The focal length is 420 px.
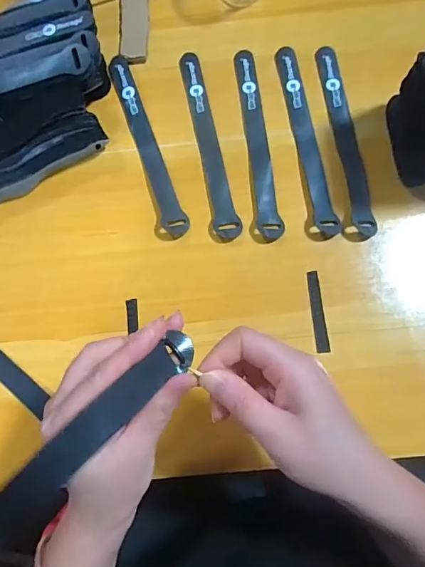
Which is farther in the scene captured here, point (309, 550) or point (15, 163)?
point (15, 163)

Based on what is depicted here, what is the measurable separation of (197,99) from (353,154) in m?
0.164

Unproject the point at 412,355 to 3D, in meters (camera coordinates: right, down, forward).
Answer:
(0.170, 0.061, 0.369)

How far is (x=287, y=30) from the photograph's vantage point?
1.501 feet

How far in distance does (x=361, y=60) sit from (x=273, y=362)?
351mm

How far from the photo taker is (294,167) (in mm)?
408

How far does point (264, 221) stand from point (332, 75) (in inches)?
7.01

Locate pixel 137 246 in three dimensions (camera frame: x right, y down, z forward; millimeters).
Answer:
(-70, -35, 387)

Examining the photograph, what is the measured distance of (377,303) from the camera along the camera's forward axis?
1.245ft

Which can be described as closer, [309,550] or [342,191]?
[309,550]

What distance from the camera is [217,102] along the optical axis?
0.427m

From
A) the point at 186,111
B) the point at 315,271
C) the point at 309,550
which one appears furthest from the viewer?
the point at 186,111

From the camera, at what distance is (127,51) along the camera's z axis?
44.1 centimetres

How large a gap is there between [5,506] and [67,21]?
426mm

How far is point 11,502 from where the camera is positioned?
0.167 meters

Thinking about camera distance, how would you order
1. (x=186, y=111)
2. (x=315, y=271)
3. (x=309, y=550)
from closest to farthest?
(x=309, y=550) → (x=315, y=271) → (x=186, y=111)

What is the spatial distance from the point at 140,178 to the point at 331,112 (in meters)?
0.201

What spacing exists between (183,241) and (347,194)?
0.516 feet

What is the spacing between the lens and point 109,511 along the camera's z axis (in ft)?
0.797

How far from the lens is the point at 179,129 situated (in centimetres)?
42.0

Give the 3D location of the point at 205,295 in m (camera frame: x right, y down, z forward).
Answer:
(-0.007, 0.010, 0.379)

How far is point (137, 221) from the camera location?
15.48 inches

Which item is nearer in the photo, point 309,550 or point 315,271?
point 309,550
